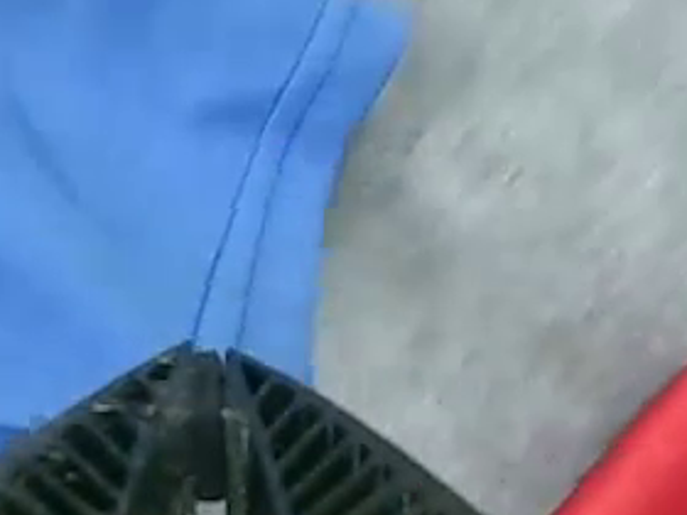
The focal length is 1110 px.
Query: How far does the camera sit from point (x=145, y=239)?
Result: 22.5 cm
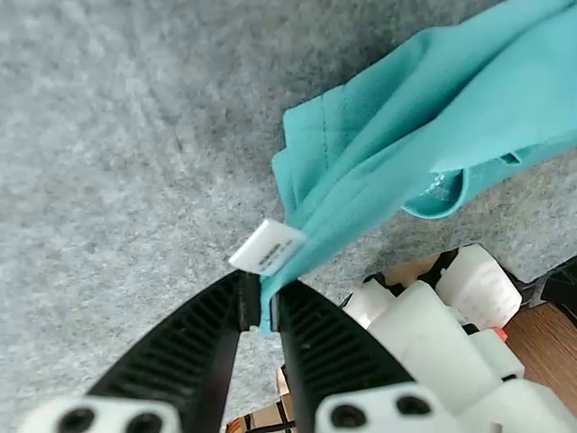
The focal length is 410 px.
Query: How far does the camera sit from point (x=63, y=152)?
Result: 12.6 cm
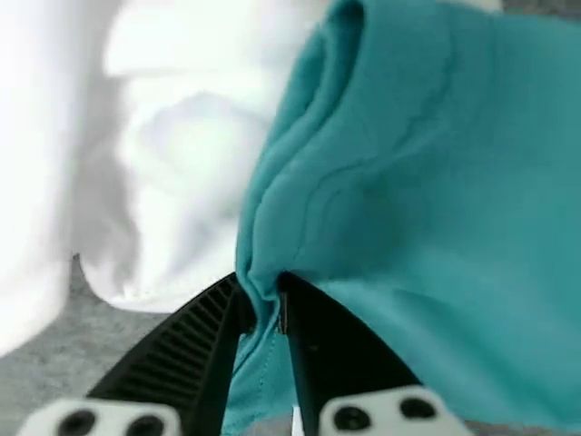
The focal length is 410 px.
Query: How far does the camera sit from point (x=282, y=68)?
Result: 9.4 cm
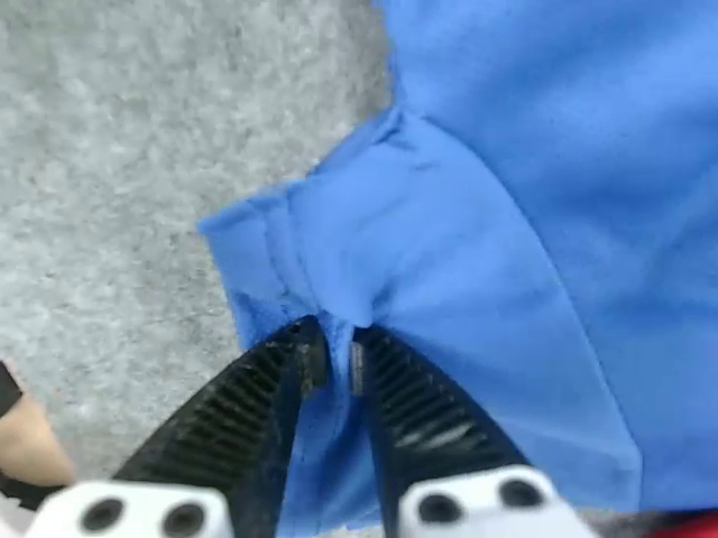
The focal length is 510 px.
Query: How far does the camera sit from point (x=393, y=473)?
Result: 8.4 cm
